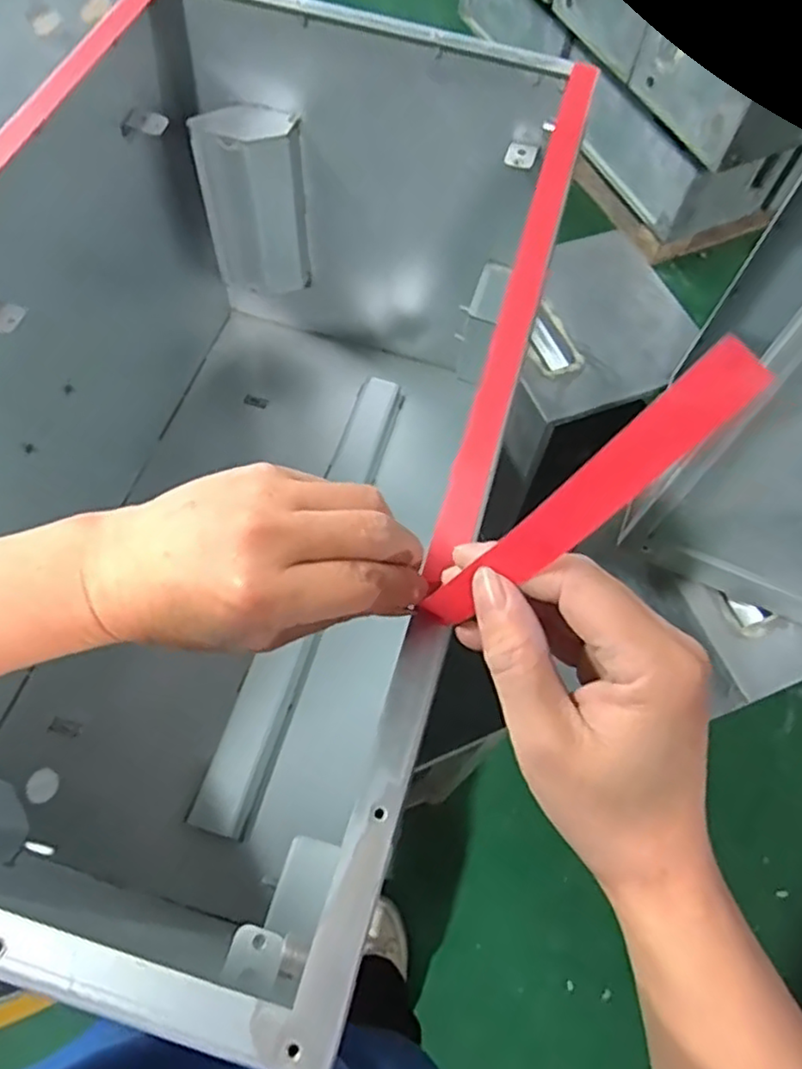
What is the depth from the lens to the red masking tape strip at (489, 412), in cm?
32.6
